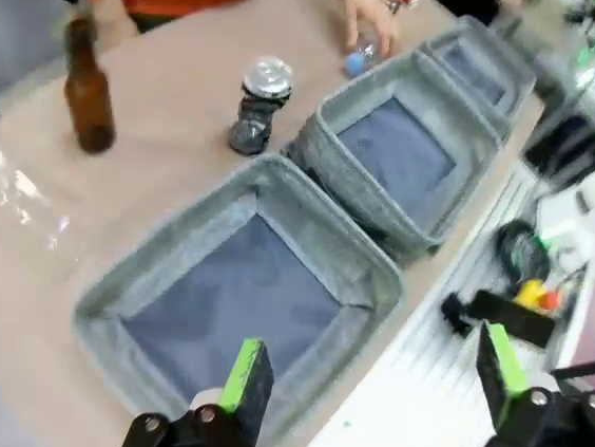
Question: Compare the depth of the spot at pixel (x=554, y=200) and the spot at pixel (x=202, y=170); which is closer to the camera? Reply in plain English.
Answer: Looking at the spot at pixel (x=554, y=200) and the spot at pixel (x=202, y=170), what sits nearer the lens is the spot at pixel (x=202, y=170).

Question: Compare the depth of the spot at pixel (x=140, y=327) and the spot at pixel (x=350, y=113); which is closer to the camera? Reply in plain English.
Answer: Looking at the spot at pixel (x=140, y=327) and the spot at pixel (x=350, y=113), what sits nearer the lens is the spot at pixel (x=140, y=327).

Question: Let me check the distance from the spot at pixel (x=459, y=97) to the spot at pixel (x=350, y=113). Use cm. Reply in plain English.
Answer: The segment joining the spot at pixel (x=459, y=97) and the spot at pixel (x=350, y=113) has a length of 18.8 cm.

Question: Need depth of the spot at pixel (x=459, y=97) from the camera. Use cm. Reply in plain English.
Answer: Measured from the camera, the spot at pixel (x=459, y=97) is 56.4 cm away.

